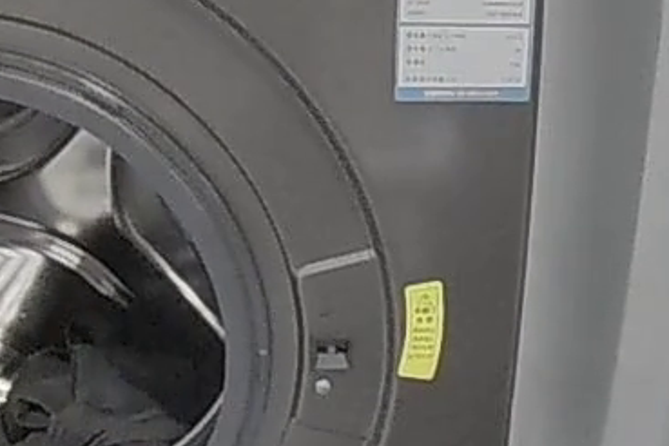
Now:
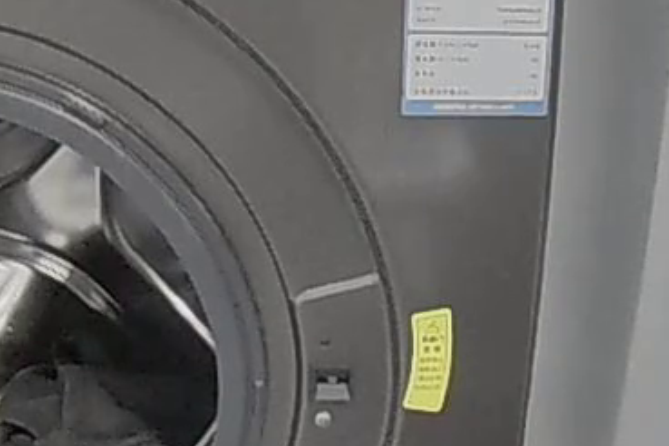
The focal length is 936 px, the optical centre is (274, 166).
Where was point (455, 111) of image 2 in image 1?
[444, 98]
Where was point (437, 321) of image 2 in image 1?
[430, 294]
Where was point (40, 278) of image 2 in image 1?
[51, 264]
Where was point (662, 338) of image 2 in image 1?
[652, 325]
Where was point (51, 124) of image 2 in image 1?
[70, 109]
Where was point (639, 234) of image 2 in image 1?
[627, 224]
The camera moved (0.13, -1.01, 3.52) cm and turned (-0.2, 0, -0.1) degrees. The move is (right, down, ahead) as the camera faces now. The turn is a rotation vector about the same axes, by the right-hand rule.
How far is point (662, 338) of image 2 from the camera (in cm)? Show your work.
Same point in image 1: (652, 325)
Lens distortion: too large to triangulate
Depth ≈ 91.4 cm
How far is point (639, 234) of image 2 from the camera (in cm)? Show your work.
Same point in image 1: (627, 224)
Lens distortion: too large to triangulate
Depth ≈ 86.4 cm
